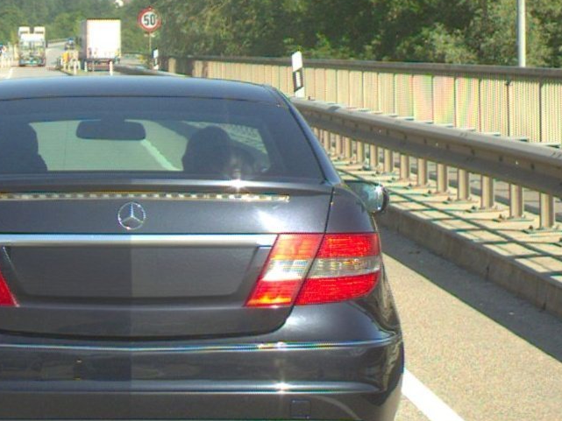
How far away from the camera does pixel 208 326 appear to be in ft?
26.4

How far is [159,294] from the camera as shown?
8.19 m

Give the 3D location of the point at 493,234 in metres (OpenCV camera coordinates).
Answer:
(1.46, 0.16, 20.96)

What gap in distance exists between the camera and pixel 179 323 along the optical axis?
27.3 feet

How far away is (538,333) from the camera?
15871 millimetres

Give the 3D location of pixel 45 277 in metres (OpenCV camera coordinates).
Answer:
(-0.65, 0.19, 8.22)

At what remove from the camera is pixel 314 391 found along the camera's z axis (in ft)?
27.2

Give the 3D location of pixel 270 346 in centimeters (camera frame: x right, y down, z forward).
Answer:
(-3, 37, 824)

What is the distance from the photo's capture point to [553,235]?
67.5ft

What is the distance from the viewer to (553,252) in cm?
1899

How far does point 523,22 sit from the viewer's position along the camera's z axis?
258ft

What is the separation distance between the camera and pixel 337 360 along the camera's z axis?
8.20 metres

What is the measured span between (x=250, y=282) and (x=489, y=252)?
39.2ft
